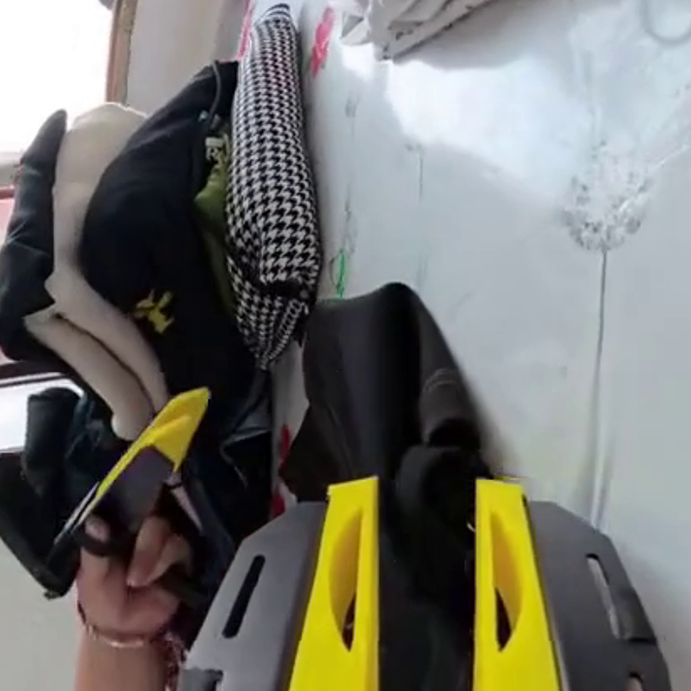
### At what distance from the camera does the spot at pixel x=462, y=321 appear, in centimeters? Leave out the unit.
22.4

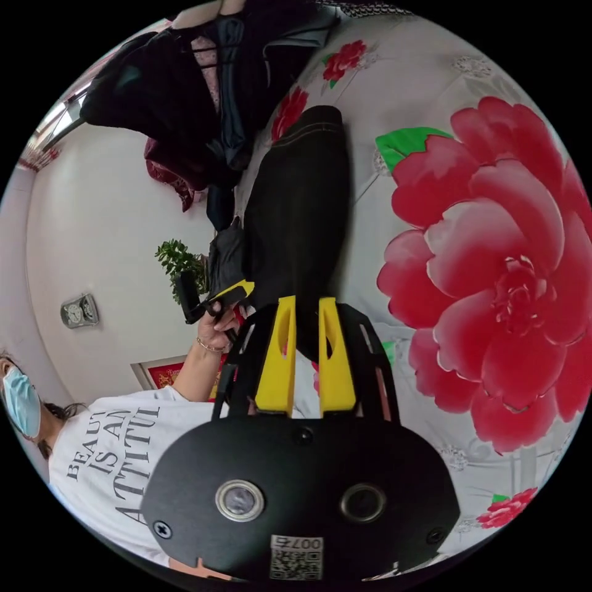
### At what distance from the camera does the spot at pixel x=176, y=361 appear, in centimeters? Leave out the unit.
161.0

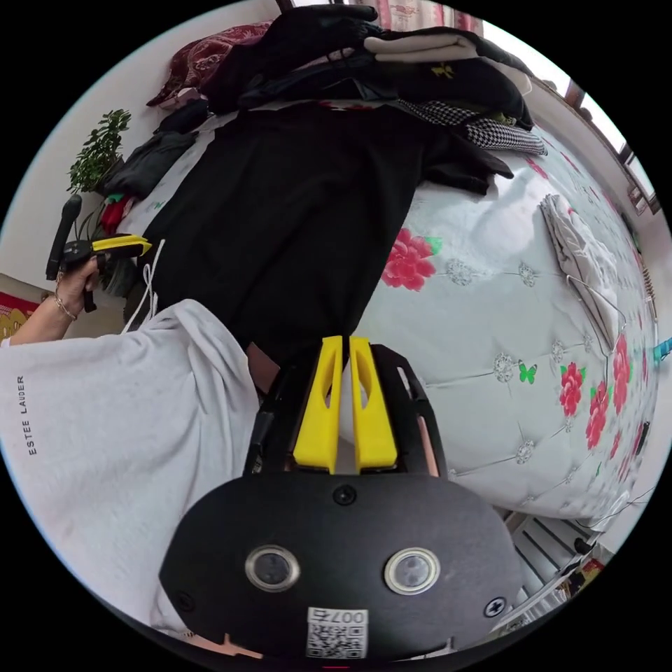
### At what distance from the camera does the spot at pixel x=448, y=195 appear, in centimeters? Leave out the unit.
22.6

